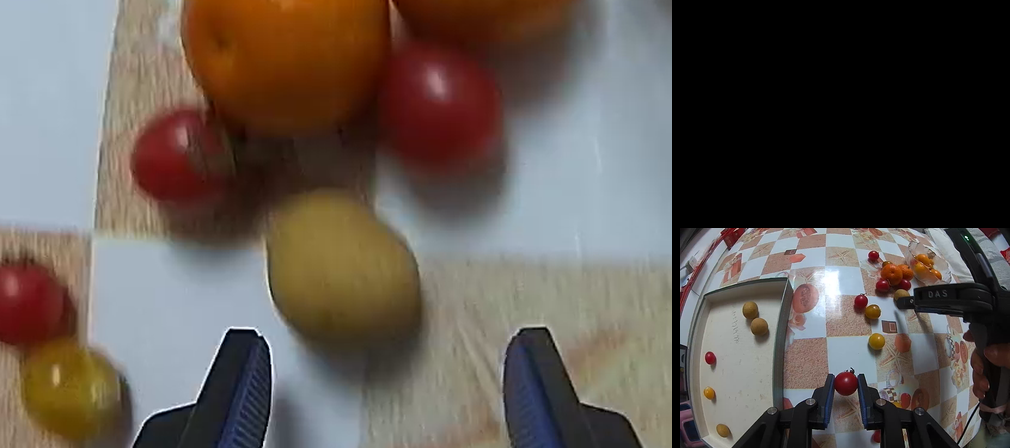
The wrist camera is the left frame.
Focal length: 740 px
Q: Jaw opening for the brown-green longan @ column 343, row 265?
A: That'd be about 2.4 centimeters.
Q: Checking: how far is the brown-green longan @ column 343, row 265 from my camera right now?
A: It's 11.6 centimeters away.
